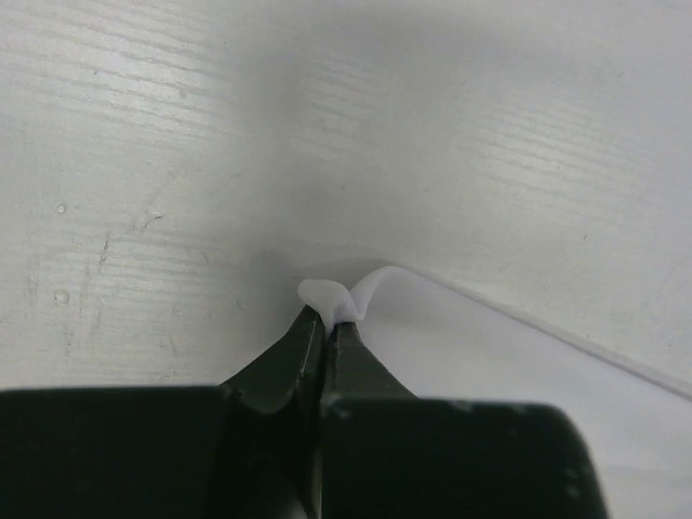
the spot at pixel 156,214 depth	5.1 inches
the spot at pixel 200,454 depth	1.2 inches
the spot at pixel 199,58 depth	4.5 inches
